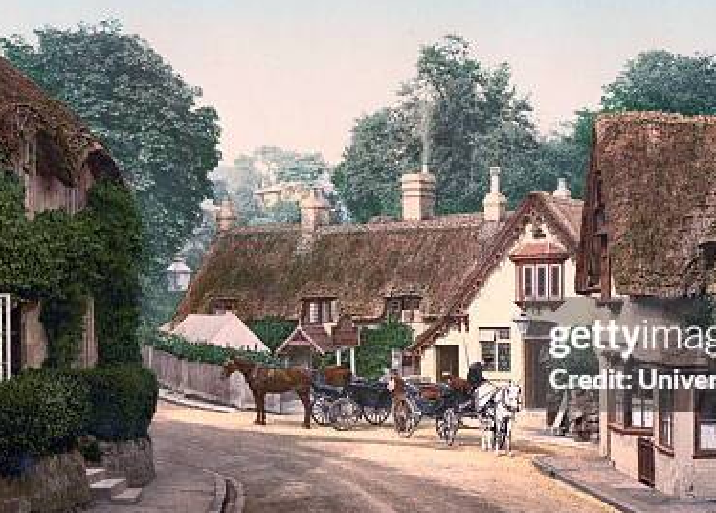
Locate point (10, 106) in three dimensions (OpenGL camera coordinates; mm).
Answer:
(-5599, 2427, -24323)

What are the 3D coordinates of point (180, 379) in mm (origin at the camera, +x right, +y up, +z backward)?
(-6393, -4458, -54563)

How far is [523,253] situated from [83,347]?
24418 mm

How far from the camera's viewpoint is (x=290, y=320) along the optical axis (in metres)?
57.3

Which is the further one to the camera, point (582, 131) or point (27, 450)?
point (582, 131)

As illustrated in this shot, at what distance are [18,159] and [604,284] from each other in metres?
14.4

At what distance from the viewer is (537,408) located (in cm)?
4971

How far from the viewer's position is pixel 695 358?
25635 millimetres

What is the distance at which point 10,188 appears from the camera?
22.8m

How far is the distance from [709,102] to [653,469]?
3834 centimetres

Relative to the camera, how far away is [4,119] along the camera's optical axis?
79.6 ft

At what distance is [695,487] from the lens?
2571 cm

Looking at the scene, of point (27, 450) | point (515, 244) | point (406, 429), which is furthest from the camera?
point (515, 244)

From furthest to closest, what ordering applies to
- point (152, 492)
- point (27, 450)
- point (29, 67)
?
point (29, 67)
point (152, 492)
point (27, 450)

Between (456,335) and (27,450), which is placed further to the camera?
(456,335)

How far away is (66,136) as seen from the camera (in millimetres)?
26472

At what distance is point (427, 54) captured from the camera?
7715cm

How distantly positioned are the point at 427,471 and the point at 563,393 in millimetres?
11935

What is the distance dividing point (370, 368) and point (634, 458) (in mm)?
26393

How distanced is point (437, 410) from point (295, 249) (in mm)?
24150

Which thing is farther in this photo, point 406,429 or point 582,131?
point 582,131

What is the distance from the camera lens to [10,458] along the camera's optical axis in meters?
20.7

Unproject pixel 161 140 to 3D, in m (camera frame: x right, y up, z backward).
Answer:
(-8.16, 4.82, -62.54)
